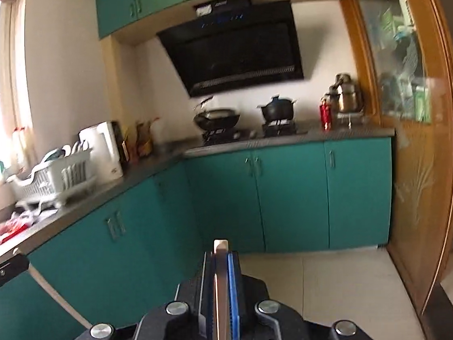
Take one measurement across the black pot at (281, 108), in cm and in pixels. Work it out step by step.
True span ≈ 20.9 cm
Opposite edges: (261, 111), (293, 106)
Span in pixels = √((293 - 261)² + (111 - 106)²) = 32 px
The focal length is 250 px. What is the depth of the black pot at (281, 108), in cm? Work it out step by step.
Depth = focal length · true span / span in pixels = 250 · 20.9 / 32 = 163.3 cm
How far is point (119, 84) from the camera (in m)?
1.595
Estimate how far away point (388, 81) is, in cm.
111.9
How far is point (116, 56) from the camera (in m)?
1.545
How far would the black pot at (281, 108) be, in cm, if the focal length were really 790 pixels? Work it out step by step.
Depth = focal length · true span / span in pixels = 790 · 20.9 / 32 = 516.0 cm
